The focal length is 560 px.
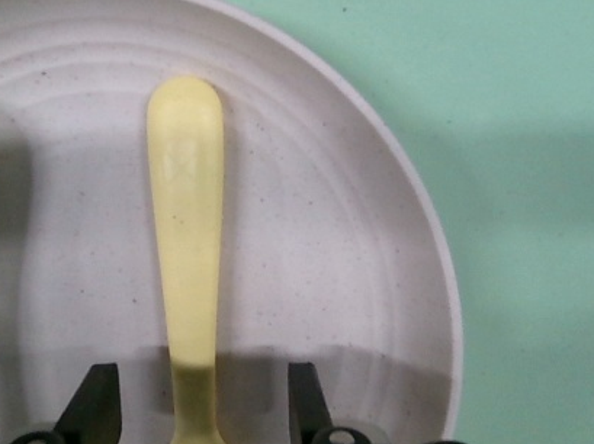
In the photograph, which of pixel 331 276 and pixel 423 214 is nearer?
pixel 423 214

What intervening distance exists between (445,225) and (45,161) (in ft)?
0.399

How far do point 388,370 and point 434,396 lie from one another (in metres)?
0.016

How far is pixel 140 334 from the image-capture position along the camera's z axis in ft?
0.558

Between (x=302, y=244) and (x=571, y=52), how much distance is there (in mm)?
97

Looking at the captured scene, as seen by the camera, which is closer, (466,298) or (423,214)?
(423,214)

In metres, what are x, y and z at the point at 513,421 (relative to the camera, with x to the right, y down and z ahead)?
(0.066, 0.061, 0.184)

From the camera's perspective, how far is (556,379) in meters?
0.183

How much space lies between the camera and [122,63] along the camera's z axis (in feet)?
0.511

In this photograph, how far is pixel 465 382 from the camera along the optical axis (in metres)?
0.182

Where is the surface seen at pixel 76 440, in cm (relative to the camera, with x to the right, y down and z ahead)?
(-4.8, 4.8, 12.1)

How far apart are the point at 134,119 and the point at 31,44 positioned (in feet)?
0.119

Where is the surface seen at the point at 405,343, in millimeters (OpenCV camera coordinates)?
(31, 35, 169)

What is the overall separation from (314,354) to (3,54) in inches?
5.03

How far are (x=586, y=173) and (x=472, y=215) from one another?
0.116 ft

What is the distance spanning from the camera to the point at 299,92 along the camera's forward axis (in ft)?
0.503

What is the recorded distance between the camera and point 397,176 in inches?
5.86

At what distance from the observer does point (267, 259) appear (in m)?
0.170

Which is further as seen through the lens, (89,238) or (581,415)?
(581,415)

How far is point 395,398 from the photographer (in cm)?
17.1

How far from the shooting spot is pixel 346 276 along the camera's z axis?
17.1cm
